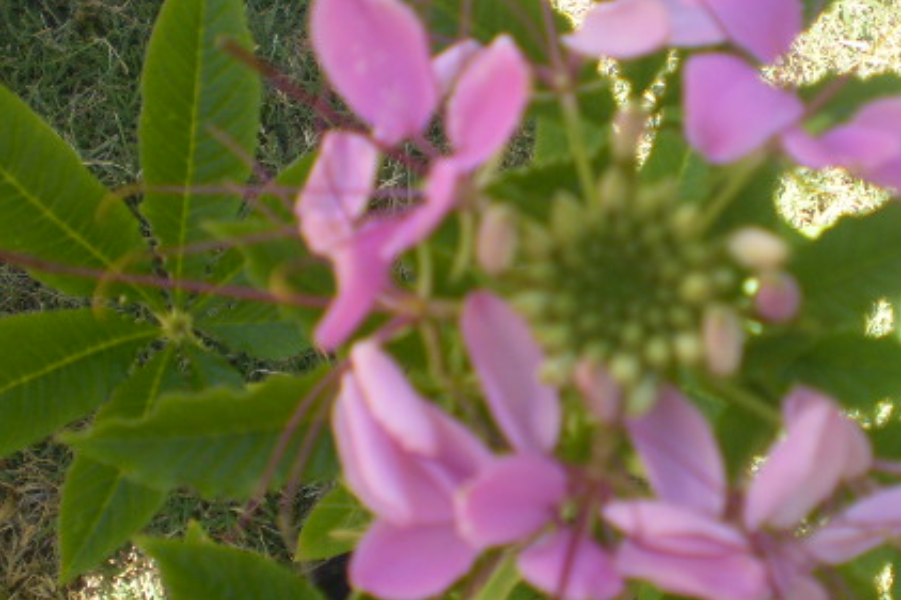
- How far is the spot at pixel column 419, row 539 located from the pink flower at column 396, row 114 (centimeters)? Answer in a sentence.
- The straight-line distance between the spot at pixel column 419, row 539 and the pink flower at column 396, row 114 is 6.7 centimeters.
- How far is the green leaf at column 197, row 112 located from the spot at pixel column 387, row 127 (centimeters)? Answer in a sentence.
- The straight-line distance between the green leaf at column 197, row 112 and the spot at pixel column 387, row 127 is 13.0 centimeters.
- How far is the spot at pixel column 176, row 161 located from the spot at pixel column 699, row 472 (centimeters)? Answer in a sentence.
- The straight-line distance between the spot at pixel column 176, row 161 and the spot at pixel column 699, row 472 is 17.9 centimeters.
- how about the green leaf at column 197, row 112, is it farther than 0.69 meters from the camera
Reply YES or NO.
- NO
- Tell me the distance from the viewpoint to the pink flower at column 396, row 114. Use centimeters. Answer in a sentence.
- The z-distance from the camera to the pink flower at column 396, row 114 is 29.9 centimeters.
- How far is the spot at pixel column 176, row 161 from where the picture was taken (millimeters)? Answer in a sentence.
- Along the camera's viewing axis, the spot at pixel column 176, row 161 is 420 millimeters out.
